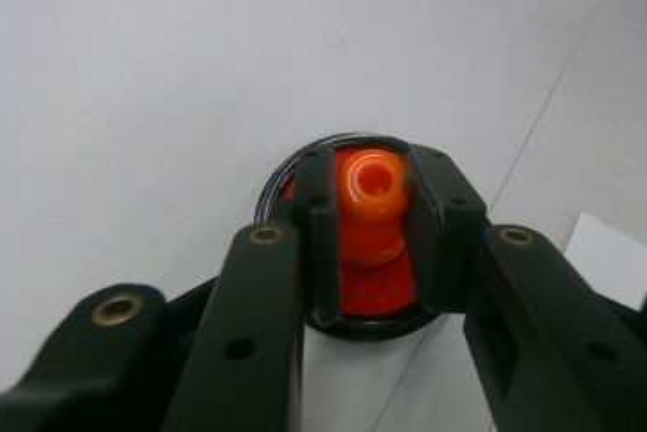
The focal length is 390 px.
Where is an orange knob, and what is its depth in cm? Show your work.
Position in the image: (372, 171)
Edge pixels: (372, 150), (372, 263)
Size in pixels = 263 - 150 = 113 px
Real size: about 3.0 cm
Depth = focal length * real size / size in pixels = 390 * 3.0 / 113 = 10.4 cm
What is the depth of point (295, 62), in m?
0.16
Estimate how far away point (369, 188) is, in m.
0.10
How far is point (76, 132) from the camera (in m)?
0.14
